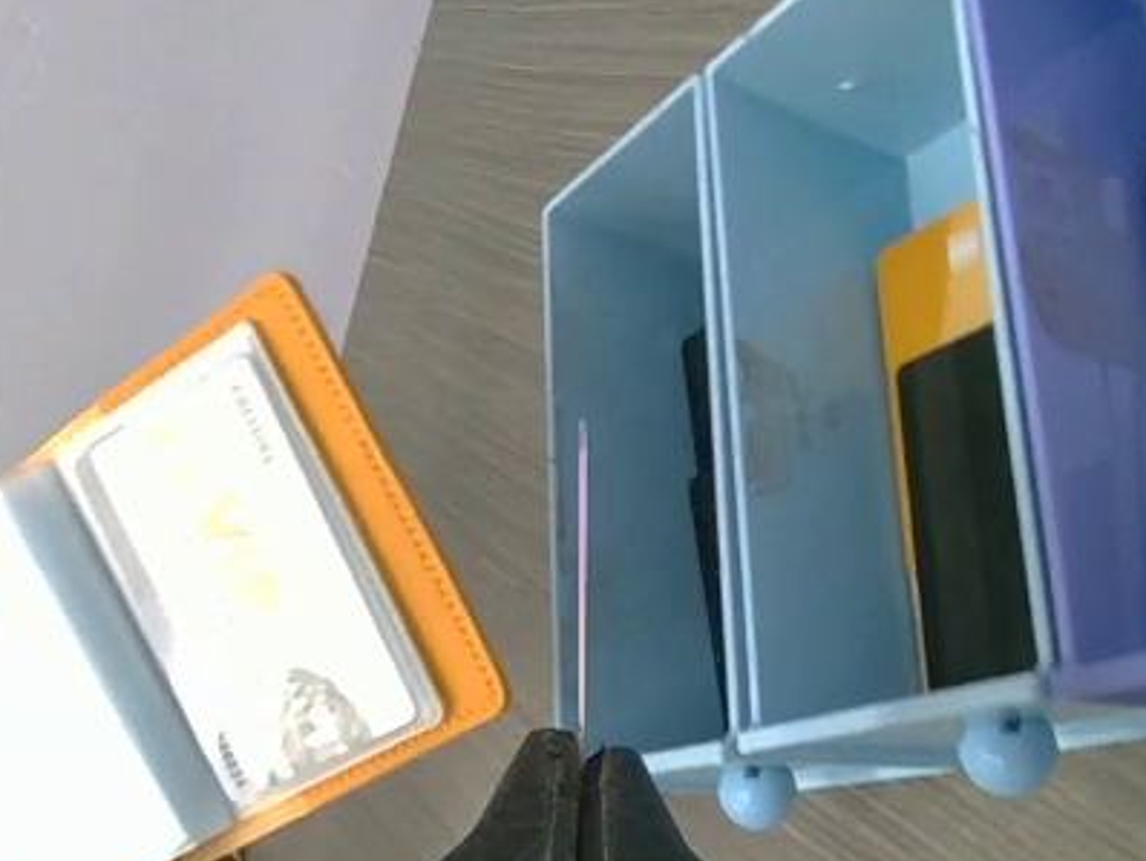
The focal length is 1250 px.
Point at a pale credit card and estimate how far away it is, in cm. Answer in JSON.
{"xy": [208, 493], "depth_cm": 26.7}
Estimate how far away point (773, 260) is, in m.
0.296
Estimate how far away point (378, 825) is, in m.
0.559
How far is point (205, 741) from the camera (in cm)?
27.7
